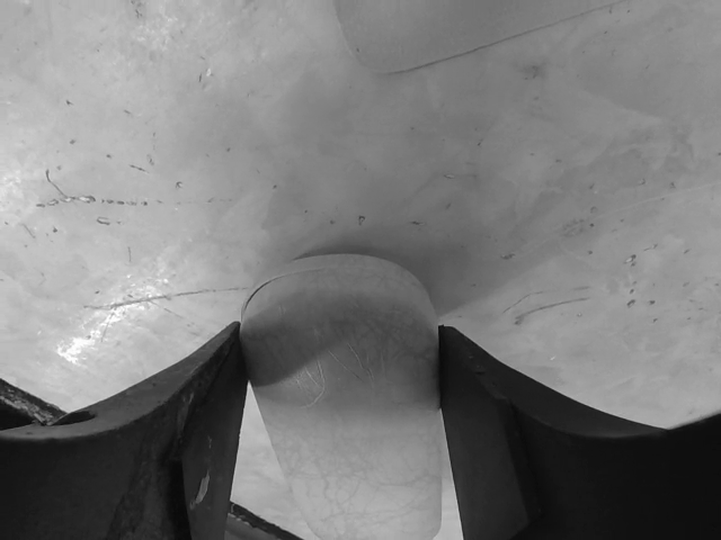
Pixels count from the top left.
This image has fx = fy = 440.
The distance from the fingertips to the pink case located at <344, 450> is 3.7 cm.
